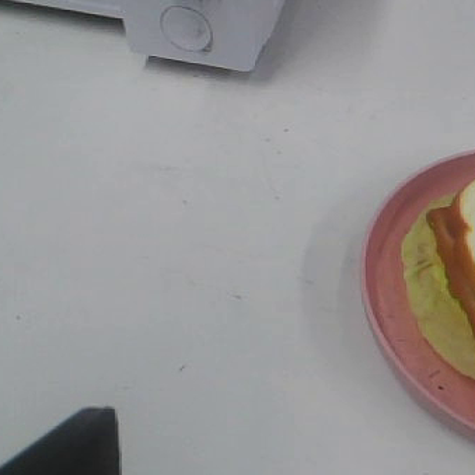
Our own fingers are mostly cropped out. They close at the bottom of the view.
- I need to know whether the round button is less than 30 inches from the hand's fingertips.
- Yes.
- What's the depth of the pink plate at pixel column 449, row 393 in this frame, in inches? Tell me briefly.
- Roughly 14.8 inches from the viewpoint.
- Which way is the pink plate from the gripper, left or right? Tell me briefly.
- The answer is right.
